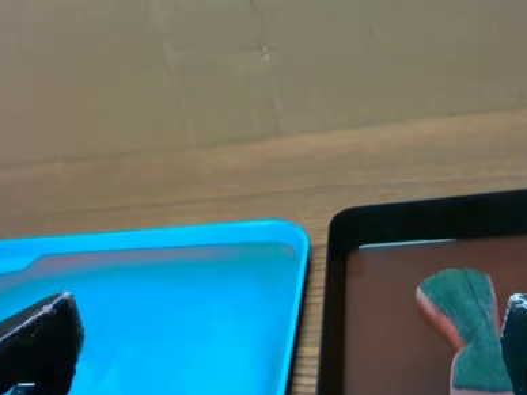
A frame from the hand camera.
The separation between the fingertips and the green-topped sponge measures 0.224 m.
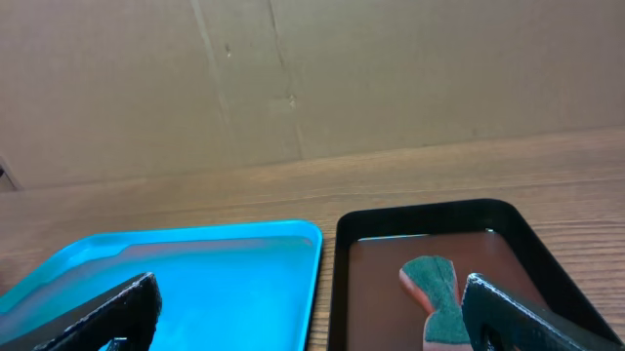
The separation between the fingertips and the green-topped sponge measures 0.222 m.
